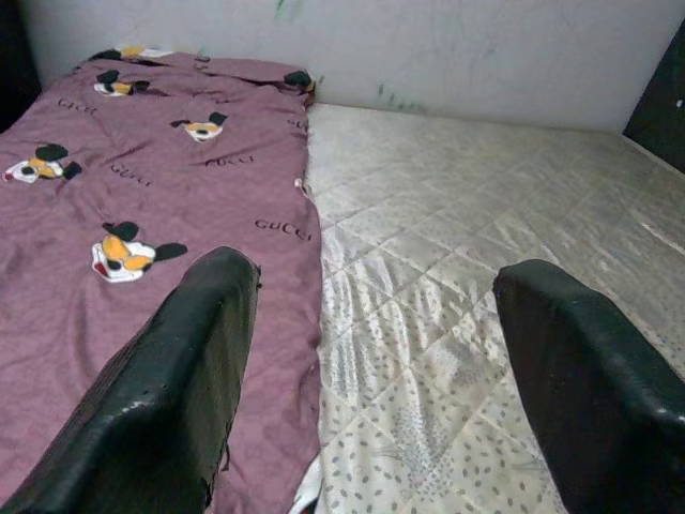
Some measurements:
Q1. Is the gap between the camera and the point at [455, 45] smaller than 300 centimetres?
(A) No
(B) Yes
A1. (B)

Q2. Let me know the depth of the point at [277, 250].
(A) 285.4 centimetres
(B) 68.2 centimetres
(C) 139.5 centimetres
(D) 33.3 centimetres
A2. (B)

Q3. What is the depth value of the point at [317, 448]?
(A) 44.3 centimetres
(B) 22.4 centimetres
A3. (A)

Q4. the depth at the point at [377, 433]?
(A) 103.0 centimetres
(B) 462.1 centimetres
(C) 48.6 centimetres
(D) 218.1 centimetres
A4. (C)

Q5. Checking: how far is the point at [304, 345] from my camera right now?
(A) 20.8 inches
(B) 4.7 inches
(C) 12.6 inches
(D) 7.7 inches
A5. (A)

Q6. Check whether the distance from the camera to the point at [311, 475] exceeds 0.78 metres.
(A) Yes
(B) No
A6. (B)

